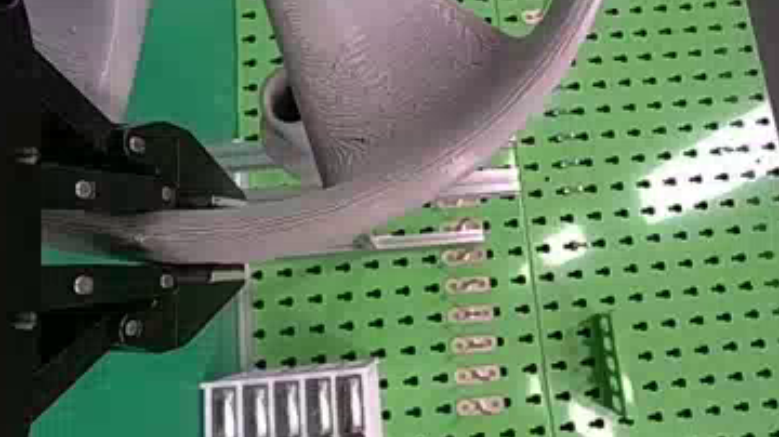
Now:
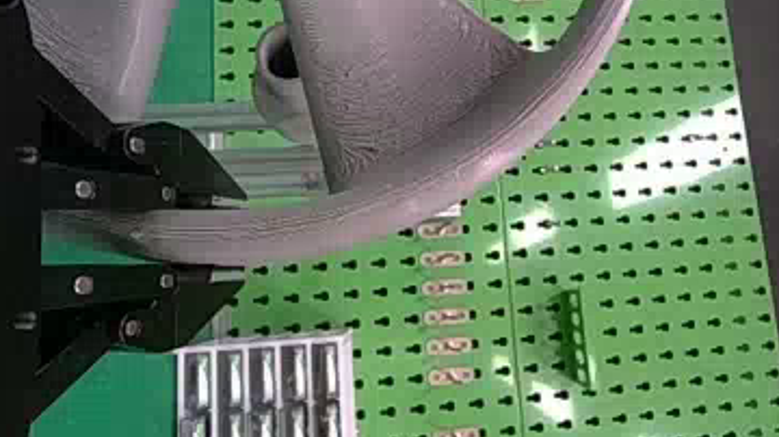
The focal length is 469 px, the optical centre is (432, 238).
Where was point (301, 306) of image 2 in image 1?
[327, 336]
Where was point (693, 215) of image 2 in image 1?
[727, 230]
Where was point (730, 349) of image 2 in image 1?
[778, 372]
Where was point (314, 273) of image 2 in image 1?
[340, 303]
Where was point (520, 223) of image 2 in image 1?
[545, 246]
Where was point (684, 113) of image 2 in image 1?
[712, 126]
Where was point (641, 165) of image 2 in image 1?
[669, 181]
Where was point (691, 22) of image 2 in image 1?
[713, 33]
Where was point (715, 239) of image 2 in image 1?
[753, 254]
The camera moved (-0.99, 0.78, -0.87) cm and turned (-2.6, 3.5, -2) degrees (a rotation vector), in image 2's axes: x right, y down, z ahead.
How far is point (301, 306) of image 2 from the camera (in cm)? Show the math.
Match in image 1: (327, 336)
Lens distortion: small
Corrected for the turn = (327, 336) rotated by (2.6, -3.5, 2) degrees = (294, 311)
Disparity in x = 294 − 301 = -7 px, too small to triangulate
Depth ≈ 78.6 cm
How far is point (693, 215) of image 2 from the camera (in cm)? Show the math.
Match in image 1: (727, 230)
Lens distortion: small
Corrected for the turn = (727, 230) rotated by (2.6, -3.5, 2) degrees = (689, 219)
Disparity in x = 689 − 693 = -4 px, too small to triangulate
Depth ≈ 87.5 cm
